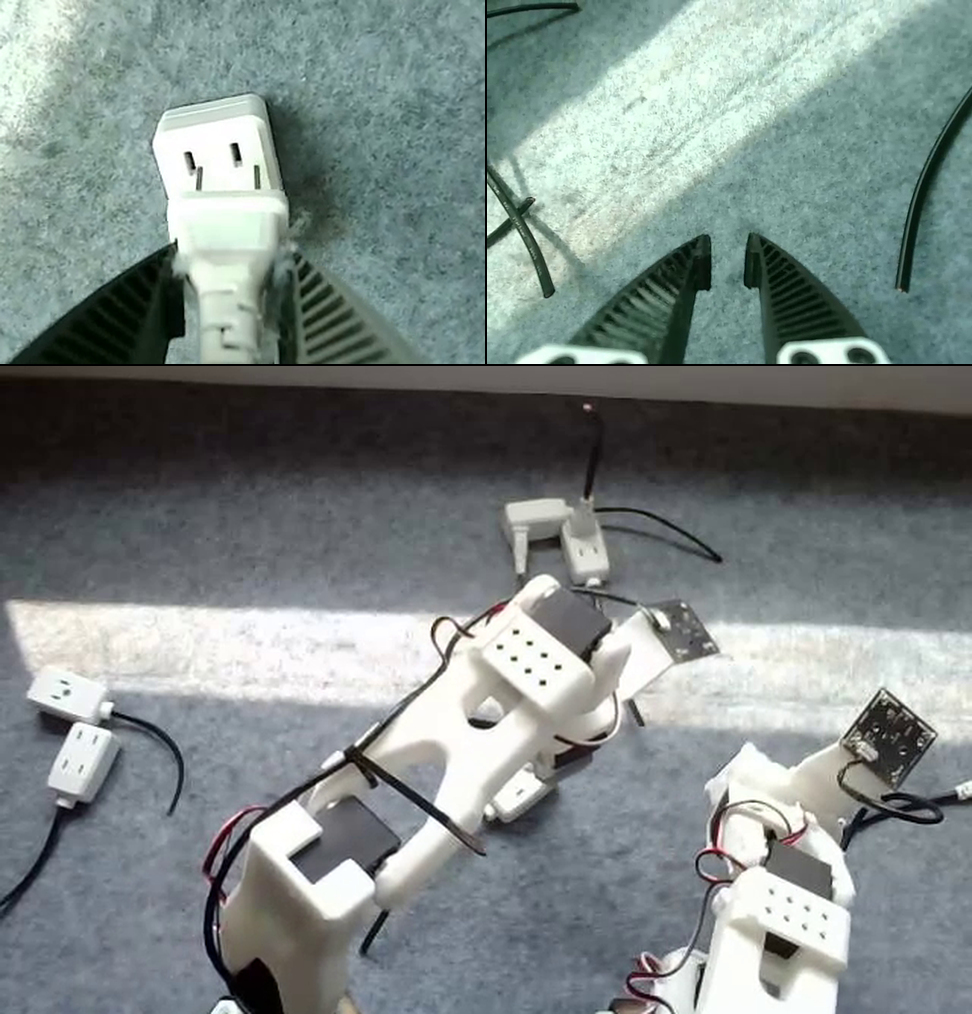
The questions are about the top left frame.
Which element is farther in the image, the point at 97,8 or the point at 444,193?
the point at 444,193

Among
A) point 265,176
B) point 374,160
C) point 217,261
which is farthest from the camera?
point 374,160

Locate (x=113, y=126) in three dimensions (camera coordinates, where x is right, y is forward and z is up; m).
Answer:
(-0.037, 0.169, 0.016)

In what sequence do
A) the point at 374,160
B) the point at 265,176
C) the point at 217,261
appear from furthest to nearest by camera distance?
the point at 374,160, the point at 265,176, the point at 217,261

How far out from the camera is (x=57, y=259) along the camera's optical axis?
189 millimetres

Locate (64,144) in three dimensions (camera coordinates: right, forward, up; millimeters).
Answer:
(-51, 171, 11)

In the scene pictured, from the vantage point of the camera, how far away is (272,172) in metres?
0.15

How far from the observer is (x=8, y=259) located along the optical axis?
0.619 ft

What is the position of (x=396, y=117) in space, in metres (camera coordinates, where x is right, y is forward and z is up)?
(0.043, 0.168, 0.018)

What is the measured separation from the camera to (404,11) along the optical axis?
0.510 ft

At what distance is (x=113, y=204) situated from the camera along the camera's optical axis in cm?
18.0

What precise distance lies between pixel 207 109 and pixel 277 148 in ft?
0.09

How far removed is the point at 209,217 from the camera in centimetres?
12.4

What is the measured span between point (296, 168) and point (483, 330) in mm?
87

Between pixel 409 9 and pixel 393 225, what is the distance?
0.06 m

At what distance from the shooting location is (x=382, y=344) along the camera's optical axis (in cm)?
9.7

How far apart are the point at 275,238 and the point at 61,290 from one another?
100 mm

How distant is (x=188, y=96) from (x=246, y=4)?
0.03 meters

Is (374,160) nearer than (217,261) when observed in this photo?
No

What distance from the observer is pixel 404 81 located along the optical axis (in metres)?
0.16

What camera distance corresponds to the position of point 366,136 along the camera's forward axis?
0.561ft

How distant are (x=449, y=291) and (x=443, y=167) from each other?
0.148 feet

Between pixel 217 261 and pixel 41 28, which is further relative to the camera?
pixel 41 28
